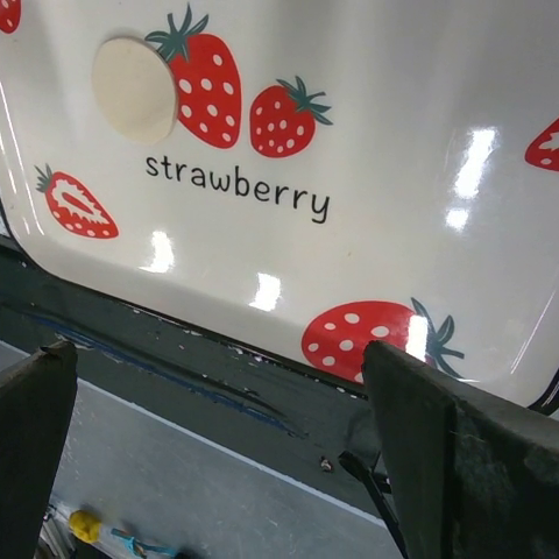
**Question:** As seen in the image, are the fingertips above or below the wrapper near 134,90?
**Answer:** The fingertips appear below the wrapper near 134,90 in the image.

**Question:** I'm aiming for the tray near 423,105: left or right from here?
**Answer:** To bring the tool in line with the tray near 423,105, nudge it right.

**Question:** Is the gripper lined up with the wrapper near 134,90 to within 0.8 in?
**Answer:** no

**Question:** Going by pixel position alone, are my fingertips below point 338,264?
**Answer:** Yes.

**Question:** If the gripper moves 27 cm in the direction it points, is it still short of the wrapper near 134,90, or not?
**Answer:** no

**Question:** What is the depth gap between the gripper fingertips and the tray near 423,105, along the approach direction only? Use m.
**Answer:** To be level with the tray near 423,105, the gripper must still advance 0.102 m.

